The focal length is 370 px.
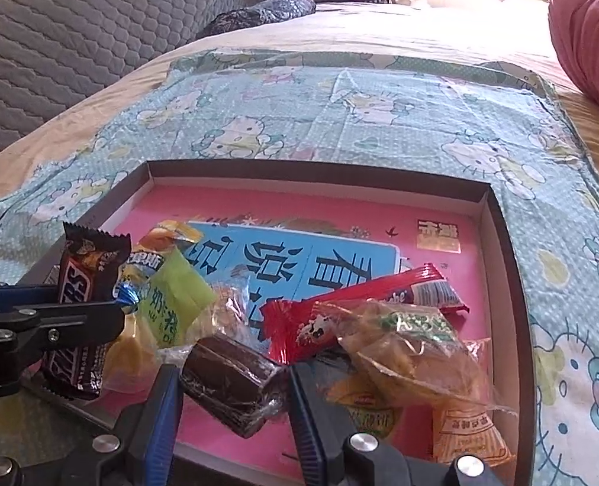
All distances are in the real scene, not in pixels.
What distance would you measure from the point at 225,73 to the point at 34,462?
0.639 m

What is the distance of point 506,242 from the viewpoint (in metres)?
0.199

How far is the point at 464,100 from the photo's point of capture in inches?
17.75

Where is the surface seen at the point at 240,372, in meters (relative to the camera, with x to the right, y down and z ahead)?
(-0.017, 0.039, 0.104)

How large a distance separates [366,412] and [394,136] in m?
0.310

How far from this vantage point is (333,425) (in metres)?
0.086

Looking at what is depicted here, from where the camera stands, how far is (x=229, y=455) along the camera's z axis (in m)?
0.139

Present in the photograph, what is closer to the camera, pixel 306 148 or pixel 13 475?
pixel 13 475

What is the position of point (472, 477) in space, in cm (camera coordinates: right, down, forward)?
(4.2, 5.1, 6.3)

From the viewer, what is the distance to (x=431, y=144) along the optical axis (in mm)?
357

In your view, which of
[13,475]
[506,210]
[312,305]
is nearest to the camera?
[13,475]

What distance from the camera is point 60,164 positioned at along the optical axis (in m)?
0.400

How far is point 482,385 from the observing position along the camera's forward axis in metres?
0.124

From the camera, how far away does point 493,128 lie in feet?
1.277

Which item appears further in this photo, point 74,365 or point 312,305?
point 312,305

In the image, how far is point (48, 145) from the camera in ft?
1.507

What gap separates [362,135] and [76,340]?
33.8cm

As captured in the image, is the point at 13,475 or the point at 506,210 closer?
the point at 13,475

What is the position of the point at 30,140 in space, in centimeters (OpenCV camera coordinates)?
(-44.6, -19.3, 48.0)

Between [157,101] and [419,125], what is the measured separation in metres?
0.399

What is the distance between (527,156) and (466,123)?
0.286 feet

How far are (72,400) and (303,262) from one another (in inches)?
6.22

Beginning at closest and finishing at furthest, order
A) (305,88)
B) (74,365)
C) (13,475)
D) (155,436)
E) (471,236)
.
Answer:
(13,475), (155,436), (74,365), (471,236), (305,88)
